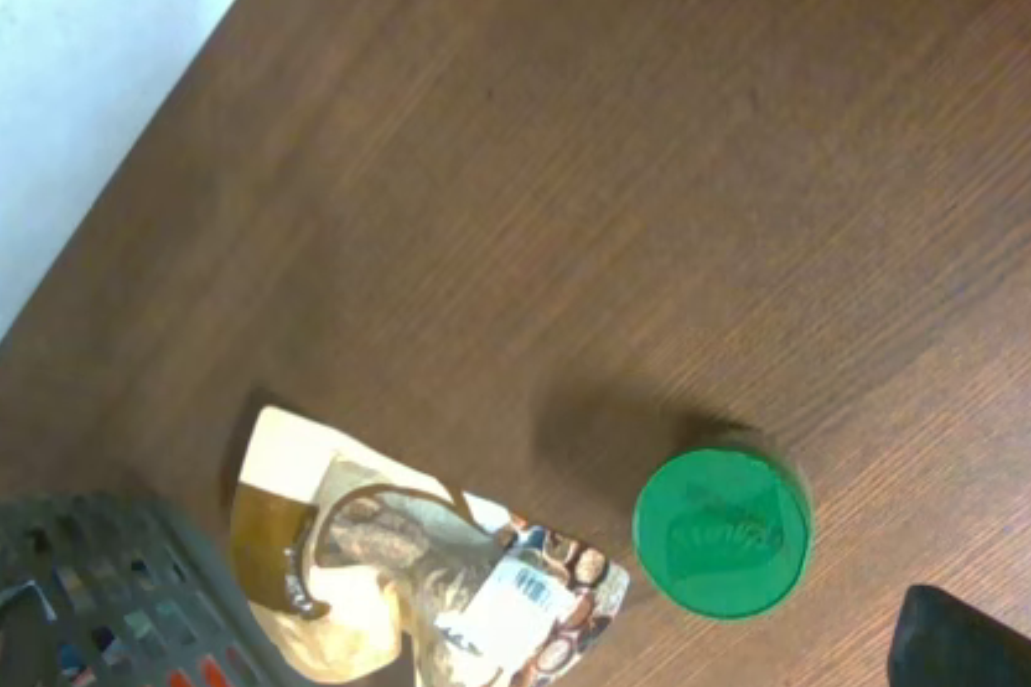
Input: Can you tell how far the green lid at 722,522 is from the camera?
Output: ~30.5 cm
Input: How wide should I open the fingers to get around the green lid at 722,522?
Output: ~6.5 cm
